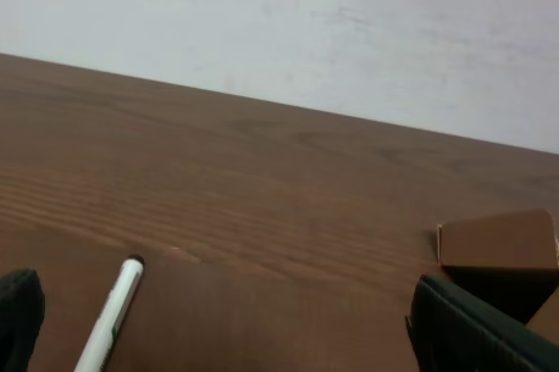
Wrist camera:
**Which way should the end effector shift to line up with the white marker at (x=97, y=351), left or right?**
left

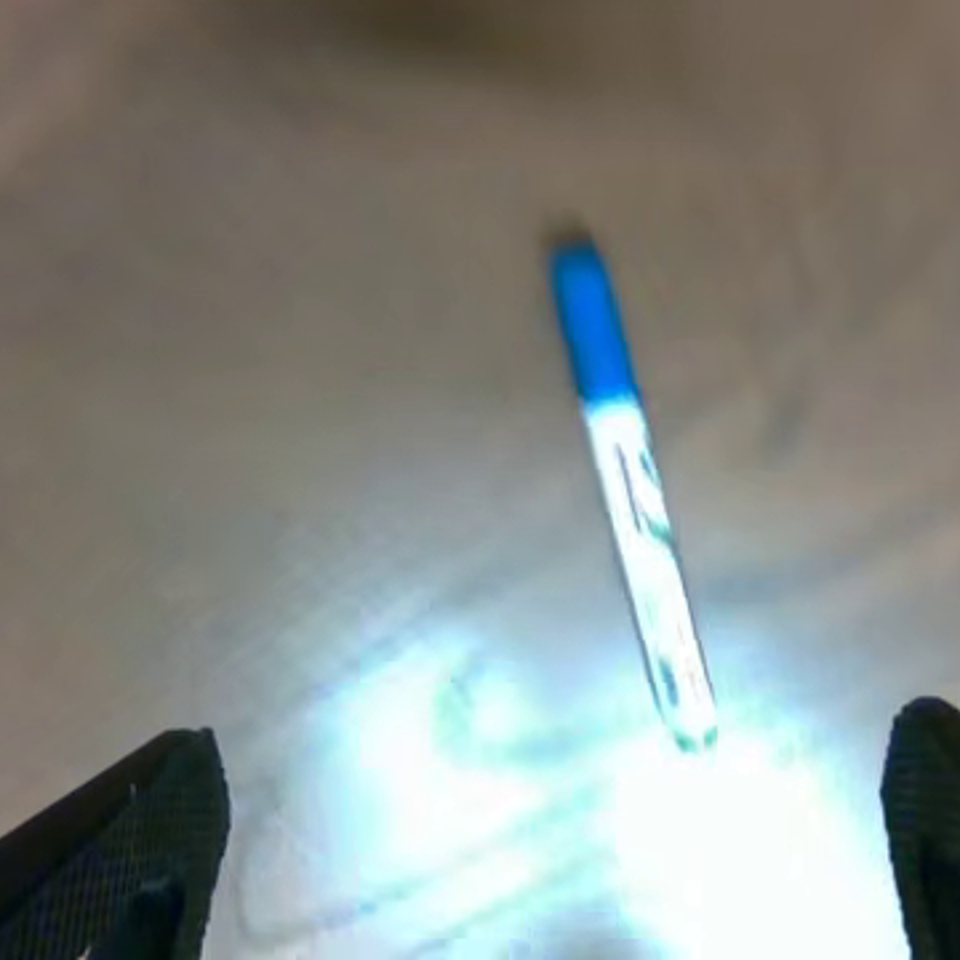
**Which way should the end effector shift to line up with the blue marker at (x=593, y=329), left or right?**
right

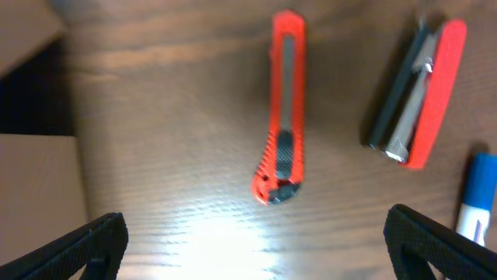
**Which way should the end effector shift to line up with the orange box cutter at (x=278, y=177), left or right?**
right

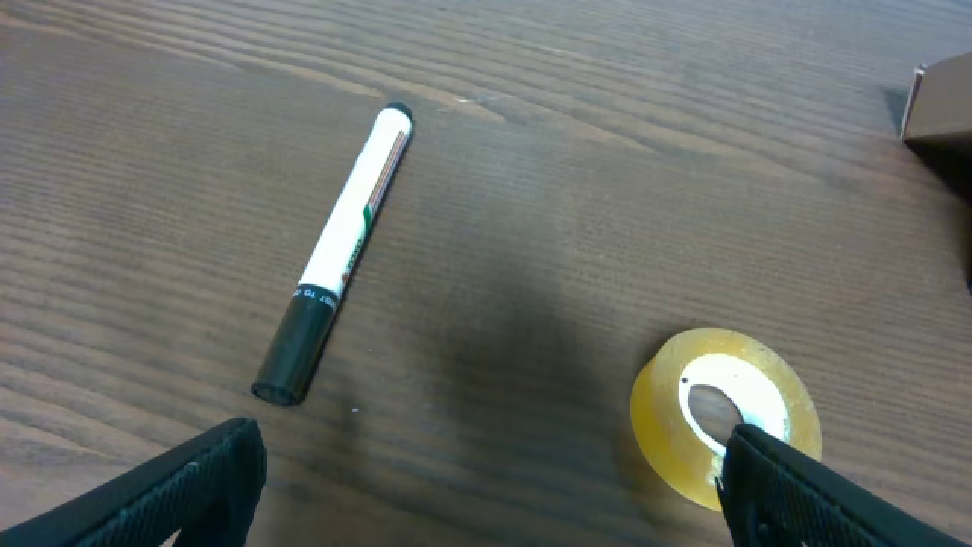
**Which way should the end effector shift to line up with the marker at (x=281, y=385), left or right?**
left

